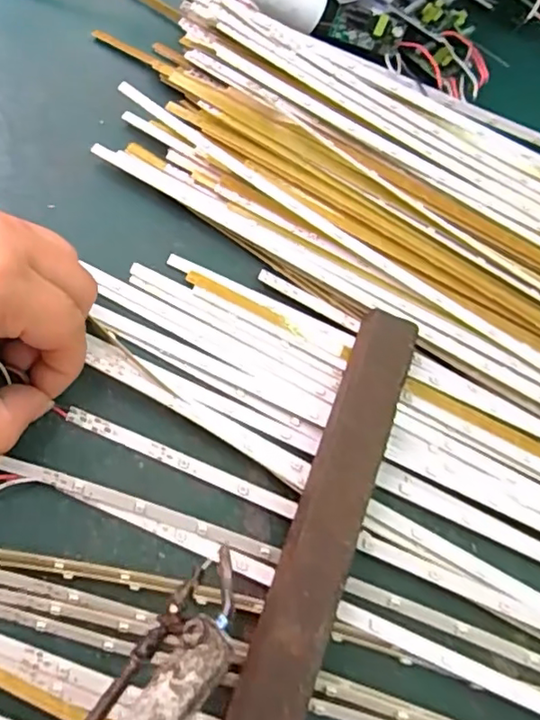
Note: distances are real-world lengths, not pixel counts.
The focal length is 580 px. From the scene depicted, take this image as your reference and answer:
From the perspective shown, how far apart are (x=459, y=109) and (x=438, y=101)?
0.039ft

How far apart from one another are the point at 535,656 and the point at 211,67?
0.281 m

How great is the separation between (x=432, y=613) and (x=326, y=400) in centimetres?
8.1

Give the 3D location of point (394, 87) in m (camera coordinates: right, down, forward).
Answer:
(0.067, -0.150, 0.304)

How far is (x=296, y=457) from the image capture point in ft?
0.895

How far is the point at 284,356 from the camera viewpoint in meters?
0.278

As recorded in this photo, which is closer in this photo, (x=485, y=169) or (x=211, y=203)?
(x=211, y=203)

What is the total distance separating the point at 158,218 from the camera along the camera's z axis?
0.905 feet

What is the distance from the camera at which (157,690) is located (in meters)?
0.184

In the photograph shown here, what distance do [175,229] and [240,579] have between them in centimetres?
14.5

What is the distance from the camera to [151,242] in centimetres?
27.2

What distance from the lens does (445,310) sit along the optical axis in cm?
29.0

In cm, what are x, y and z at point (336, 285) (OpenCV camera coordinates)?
(2.8, -4.1, 28.6)

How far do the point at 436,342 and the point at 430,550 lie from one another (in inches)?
3.18

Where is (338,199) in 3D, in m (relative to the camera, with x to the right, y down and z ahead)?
(0.032, -0.083, 0.287)

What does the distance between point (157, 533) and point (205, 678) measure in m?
0.072

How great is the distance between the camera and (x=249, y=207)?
0.279 m

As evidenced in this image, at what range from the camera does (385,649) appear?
0.268m

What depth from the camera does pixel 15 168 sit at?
0.263 meters
